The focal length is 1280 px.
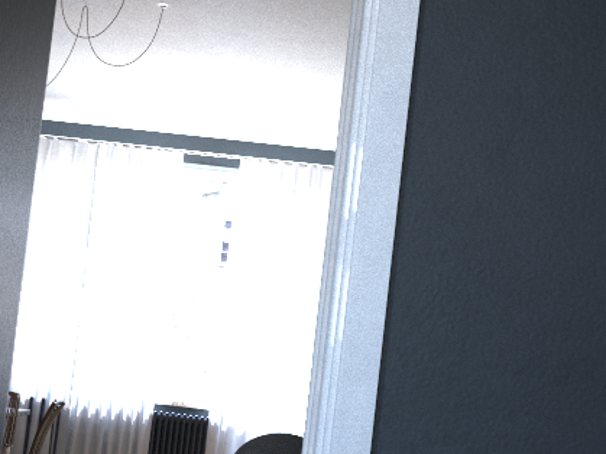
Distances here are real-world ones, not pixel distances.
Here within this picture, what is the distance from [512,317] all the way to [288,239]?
297 inches

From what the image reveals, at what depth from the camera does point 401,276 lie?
2.44 meters

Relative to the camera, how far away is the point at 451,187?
8.08 feet

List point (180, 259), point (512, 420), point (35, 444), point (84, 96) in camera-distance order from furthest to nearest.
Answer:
point (180, 259) > point (84, 96) > point (35, 444) > point (512, 420)

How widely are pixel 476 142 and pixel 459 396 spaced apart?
484 millimetres

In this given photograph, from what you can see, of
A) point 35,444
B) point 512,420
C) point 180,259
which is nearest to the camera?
point 512,420

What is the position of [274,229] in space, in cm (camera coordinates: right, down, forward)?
(-23, 2, 996)

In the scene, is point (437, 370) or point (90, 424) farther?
point (90, 424)

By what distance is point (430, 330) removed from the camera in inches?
95.6

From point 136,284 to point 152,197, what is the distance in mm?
692

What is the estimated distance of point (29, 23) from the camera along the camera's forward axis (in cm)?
426

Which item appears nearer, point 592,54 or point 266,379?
point 592,54

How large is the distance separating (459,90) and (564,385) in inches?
23.4

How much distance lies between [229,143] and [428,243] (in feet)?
25.8

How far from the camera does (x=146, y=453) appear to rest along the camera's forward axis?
32.1 feet

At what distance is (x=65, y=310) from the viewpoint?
9.92m

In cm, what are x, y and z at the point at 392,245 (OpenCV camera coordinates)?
(17, 4, 242)

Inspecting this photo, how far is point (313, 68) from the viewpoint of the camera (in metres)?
7.98

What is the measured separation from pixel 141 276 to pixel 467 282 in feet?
25.0

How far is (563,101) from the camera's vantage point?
8.16 feet

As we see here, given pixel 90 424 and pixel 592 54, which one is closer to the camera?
pixel 592 54

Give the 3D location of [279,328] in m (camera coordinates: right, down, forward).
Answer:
(-0.18, 0.79, 9.86)

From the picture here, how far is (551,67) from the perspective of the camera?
98.2 inches
